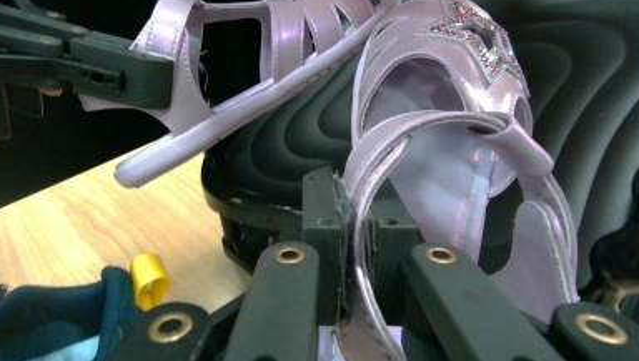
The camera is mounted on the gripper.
foreground pick, the point at (100, 285) vs the point at (40, 72): the point at (40, 72)
the point at (40, 72) to the point at (346, 192) dist: 131 millimeters
farther from lens, the point at (375, 110) or the point at (346, 320): the point at (375, 110)
